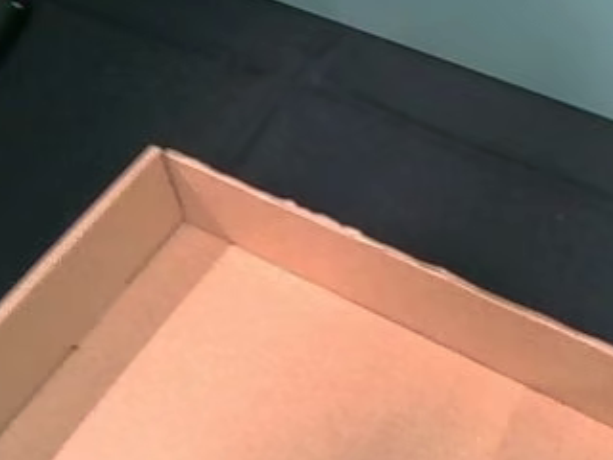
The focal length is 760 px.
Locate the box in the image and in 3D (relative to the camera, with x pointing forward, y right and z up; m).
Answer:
(399, 298), at (0.258, 0.032, -0.024)

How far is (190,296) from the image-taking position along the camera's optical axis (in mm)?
282

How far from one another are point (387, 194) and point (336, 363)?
80mm

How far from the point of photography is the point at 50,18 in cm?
38.6

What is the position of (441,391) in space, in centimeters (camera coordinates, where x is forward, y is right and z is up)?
(25.4, 4.6, -5.5)

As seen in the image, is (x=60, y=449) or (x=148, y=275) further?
(x=148, y=275)

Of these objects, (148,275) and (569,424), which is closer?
(569,424)

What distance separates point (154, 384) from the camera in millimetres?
262

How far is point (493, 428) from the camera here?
9.65 inches

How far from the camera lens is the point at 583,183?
0.305m

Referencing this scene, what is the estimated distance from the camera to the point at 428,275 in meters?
0.240

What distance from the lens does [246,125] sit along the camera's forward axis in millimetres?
335

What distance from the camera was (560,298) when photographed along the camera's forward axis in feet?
0.903

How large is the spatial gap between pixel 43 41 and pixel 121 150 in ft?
0.288

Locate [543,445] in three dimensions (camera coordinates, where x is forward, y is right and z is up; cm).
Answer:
(24.1, 7.7, -7.0)

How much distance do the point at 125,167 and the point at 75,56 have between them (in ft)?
0.258

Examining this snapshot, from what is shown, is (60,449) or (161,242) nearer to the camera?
(60,449)

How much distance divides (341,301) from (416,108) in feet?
0.342
